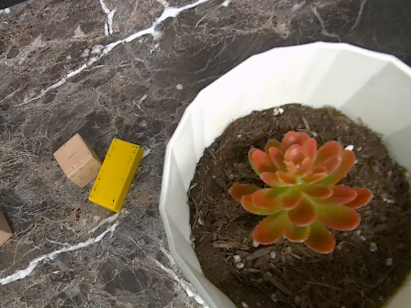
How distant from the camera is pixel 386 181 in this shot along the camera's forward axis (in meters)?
0.207

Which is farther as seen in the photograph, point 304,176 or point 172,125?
point 172,125

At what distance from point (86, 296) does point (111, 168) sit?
0.351 ft

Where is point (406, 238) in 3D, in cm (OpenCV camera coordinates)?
(10.2, 4.2, 19.5)

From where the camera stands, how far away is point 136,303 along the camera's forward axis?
273 millimetres

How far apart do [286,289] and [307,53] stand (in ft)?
0.377

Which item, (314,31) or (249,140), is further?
(314,31)

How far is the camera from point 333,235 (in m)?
0.193

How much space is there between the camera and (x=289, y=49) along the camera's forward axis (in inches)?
7.49

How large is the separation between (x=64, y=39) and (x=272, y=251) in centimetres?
32.4

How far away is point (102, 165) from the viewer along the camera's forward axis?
1.009ft

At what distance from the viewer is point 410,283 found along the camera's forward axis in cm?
18.0

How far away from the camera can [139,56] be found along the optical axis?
36.5 cm

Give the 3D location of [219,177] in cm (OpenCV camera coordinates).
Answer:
(0.7, 1.4, 21.4)

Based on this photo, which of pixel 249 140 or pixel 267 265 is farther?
pixel 249 140

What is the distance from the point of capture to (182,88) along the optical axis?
343mm

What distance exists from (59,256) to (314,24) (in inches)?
11.97
